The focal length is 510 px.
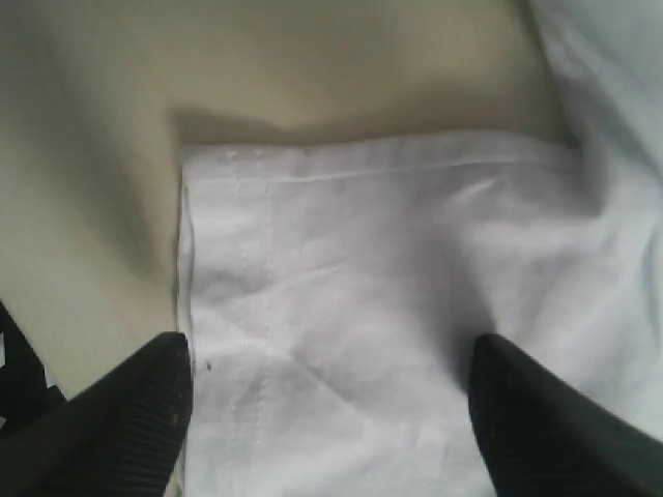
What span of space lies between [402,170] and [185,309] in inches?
2.51

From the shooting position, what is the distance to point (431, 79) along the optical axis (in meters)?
0.12

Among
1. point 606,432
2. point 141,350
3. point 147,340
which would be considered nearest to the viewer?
point 606,432

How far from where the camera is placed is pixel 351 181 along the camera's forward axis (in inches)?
4.83

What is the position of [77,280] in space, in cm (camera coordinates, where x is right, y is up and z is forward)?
(-6.7, -1.4, 13.7)

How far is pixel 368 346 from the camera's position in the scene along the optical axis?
12.7 centimetres

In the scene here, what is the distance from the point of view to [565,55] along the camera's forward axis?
0.382ft

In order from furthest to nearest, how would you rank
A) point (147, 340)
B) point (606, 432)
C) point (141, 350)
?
1. point (147, 340)
2. point (141, 350)
3. point (606, 432)

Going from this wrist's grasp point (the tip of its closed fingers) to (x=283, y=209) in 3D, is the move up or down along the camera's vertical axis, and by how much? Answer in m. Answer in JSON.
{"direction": "up", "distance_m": 0.036}

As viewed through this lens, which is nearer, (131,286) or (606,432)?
(606,432)

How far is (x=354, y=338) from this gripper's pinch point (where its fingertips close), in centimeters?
1.1

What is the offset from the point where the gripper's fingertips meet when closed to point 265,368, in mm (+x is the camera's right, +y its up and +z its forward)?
(-16, -3, 8)

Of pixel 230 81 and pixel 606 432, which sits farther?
pixel 230 81

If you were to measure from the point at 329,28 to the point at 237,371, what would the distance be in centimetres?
8.6

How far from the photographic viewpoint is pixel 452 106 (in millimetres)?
123

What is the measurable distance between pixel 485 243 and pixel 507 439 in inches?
1.69

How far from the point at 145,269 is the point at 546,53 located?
0.11 metres

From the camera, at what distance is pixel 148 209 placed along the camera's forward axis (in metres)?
0.13

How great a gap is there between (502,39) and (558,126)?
0.082ft

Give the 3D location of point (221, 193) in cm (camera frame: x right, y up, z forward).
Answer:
(-2.6, 0.8, 12.1)

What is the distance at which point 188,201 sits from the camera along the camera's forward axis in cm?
12.4

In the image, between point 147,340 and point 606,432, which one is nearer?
point 606,432

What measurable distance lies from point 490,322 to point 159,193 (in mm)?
88

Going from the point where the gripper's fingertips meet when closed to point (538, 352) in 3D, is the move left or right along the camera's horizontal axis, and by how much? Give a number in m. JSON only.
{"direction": "right", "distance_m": 0.052}

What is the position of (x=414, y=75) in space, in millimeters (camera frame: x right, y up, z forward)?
(20, 36, 122)

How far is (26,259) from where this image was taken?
0.451 feet

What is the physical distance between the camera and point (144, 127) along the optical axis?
0.414 ft
